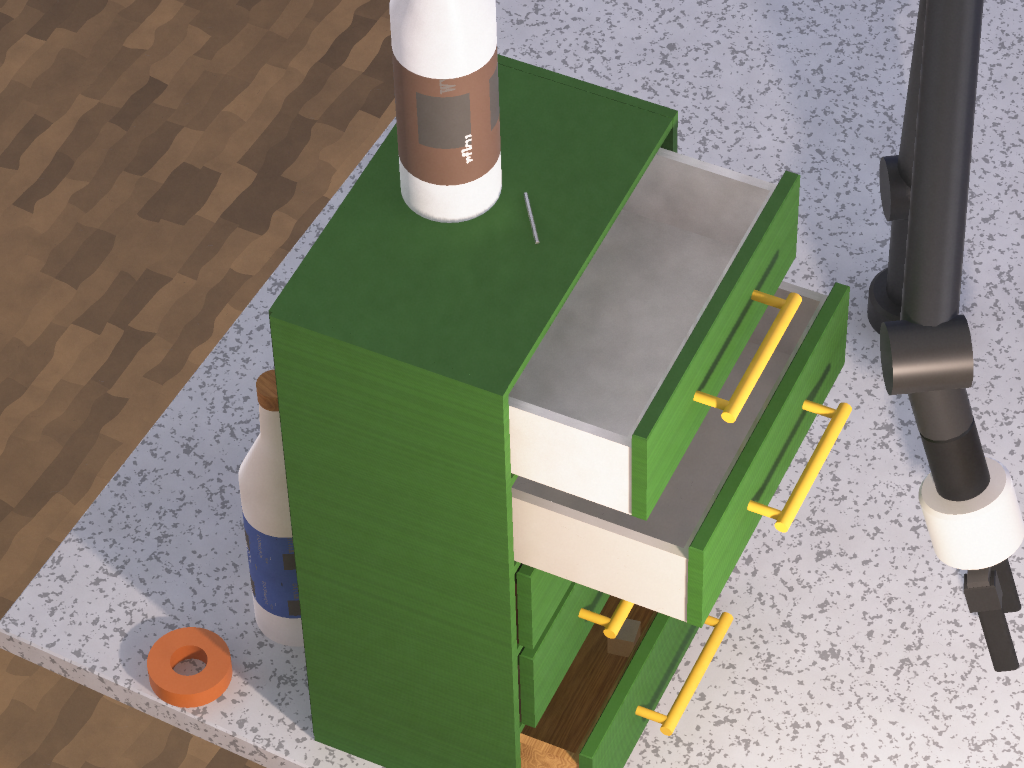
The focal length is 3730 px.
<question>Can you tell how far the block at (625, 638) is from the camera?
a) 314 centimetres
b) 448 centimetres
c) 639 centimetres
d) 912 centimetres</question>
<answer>a</answer>
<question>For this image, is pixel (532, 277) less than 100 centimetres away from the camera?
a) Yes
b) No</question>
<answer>b</answer>
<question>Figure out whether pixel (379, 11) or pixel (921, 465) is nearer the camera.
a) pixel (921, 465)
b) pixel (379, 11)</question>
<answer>a</answer>
